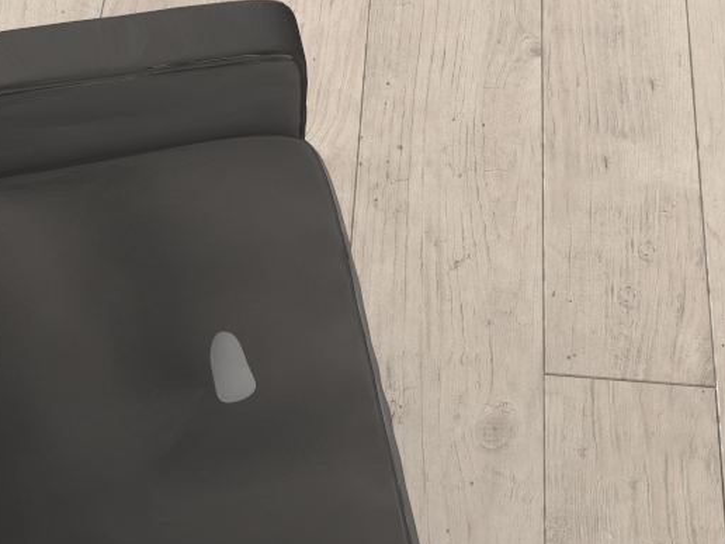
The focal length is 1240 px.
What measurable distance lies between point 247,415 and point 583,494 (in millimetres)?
661

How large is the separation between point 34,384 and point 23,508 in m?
0.10

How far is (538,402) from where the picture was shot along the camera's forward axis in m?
1.57

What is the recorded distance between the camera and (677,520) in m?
1.50

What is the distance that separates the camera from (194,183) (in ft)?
3.59

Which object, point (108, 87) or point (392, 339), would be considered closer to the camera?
point (108, 87)

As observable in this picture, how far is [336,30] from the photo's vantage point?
1.82m

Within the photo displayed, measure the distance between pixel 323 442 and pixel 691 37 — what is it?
3.64 feet

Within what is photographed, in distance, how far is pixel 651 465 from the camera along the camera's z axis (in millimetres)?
1533

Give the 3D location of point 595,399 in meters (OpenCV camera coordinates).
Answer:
(0.29, 0.16, 1.57)

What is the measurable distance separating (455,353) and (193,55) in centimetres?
66

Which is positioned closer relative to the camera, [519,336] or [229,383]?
[229,383]

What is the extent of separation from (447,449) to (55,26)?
0.73 metres

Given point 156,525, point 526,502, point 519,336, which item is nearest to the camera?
point 156,525

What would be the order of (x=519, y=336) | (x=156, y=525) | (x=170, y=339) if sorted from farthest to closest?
(x=519, y=336) > (x=170, y=339) > (x=156, y=525)

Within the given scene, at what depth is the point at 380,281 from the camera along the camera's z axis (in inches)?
64.4

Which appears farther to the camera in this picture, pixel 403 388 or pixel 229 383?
pixel 403 388

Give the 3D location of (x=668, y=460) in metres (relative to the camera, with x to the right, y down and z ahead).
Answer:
(0.37, 0.23, 1.54)

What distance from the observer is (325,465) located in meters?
0.98

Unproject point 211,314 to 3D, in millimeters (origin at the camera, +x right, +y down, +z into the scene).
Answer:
(-124, 35, 1019)

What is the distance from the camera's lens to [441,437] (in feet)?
5.05

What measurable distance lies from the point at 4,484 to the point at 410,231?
2.71ft

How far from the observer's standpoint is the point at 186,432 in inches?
38.2
